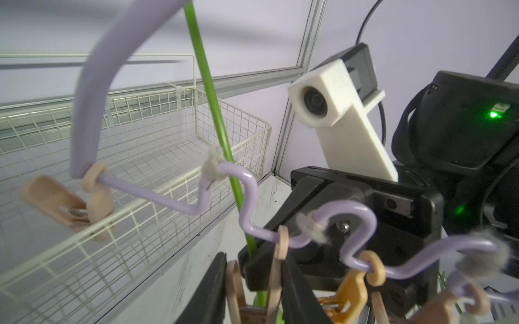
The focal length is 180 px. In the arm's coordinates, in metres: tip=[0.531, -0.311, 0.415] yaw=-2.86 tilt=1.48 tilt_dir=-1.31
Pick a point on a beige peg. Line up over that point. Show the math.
Beige peg: at (275, 280)
Going straight down, the gripper lands at: (254, 267)
Gap right in the image ≈ 0.007 m
Gap up in the image ≈ -0.012 m
Image right, in the arm's axes = (cos(yaw), sin(yaw)) = (cos(-2.86), sin(-2.86)) = (-0.961, -0.278)
Image up, in the arm's axes = (-sin(yaw), cos(yaw)) = (0.278, -0.961)
Move = gap right × image right + gap up × image up = 0.007 × (-0.961, -0.278) + (-0.012) × (0.278, -0.961) = (-0.010, 0.010) m
Target = tip + move = (0.531, -0.311) + (-0.010, 0.010) = (0.521, -0.301) m
Distance to move = √((-0.010)² + 0.010²) = 0.014 m
Lined up already (within 0.02 m)? 0.014 < 0.02, so yes
